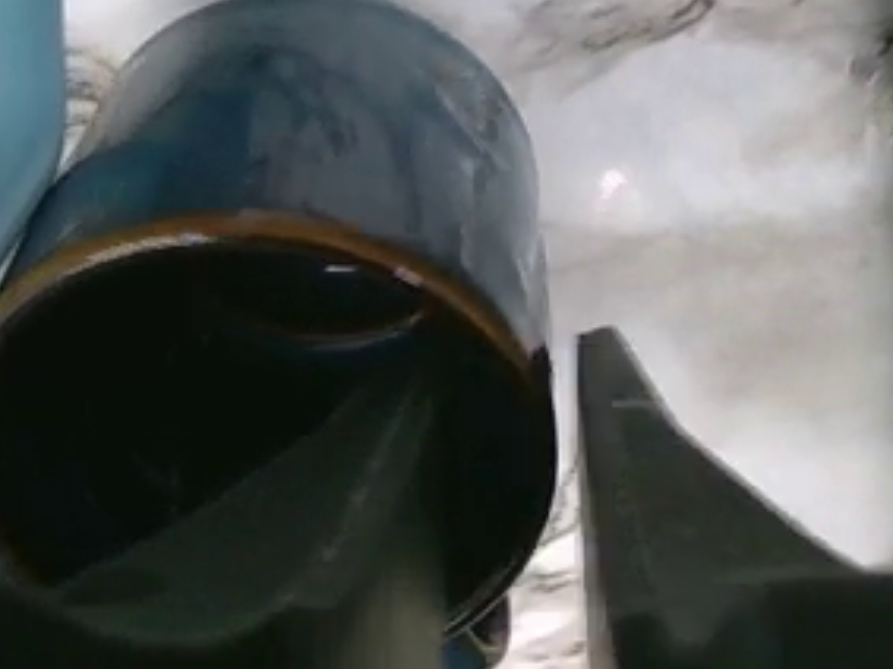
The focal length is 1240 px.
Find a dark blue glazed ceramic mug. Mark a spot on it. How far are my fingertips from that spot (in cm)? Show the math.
Where the fingertips would meet: pixel (517, 354), depth ≈ 14.9 cm
Dark blue glazed ceramic mug: pixel (291, 213), depth ≈ 12.4 cm
Forward = object depth - fingertip depth = 12.4 - 14.9 = -2.5 cm
Right of the fingertips ≈ -2.1 cm
Down from the fingertips ≈ -1.7 cm
Distance = sqrt(forward^2 + right^2 + down^2) = sqrt((-2.5)^2 + (-2.1)^2 + (-1.7)^2) = 3.7 cm
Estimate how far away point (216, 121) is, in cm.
13.8
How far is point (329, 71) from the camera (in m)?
0.155
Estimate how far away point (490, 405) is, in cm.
14.0
